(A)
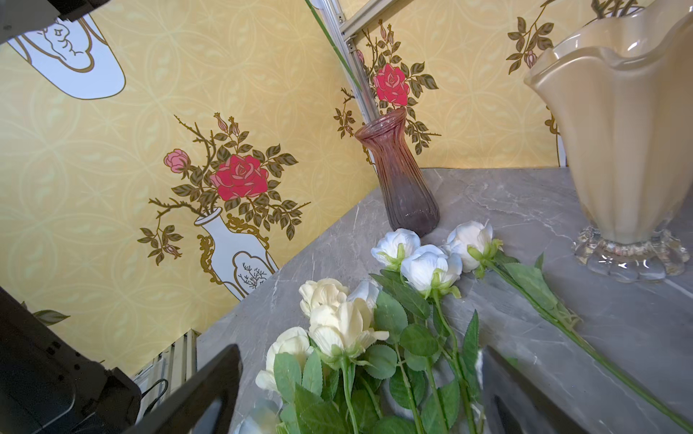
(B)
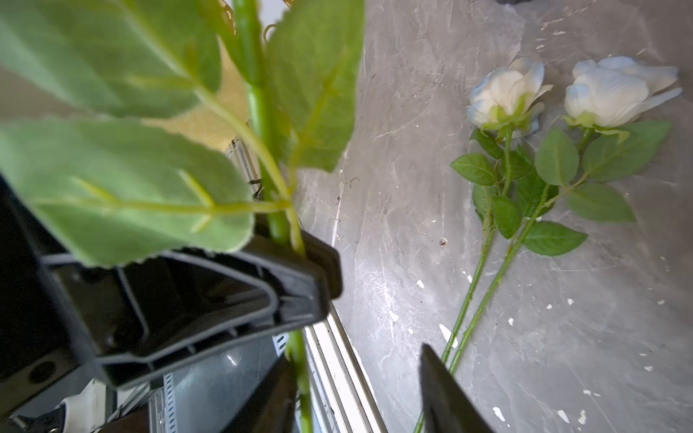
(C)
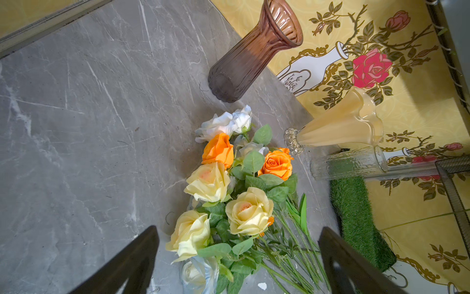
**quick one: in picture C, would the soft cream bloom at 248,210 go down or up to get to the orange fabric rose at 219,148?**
up

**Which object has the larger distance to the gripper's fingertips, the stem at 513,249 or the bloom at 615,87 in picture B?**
bloom

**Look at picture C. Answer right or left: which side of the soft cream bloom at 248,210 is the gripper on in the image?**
left

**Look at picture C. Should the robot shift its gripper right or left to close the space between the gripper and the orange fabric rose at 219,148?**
left

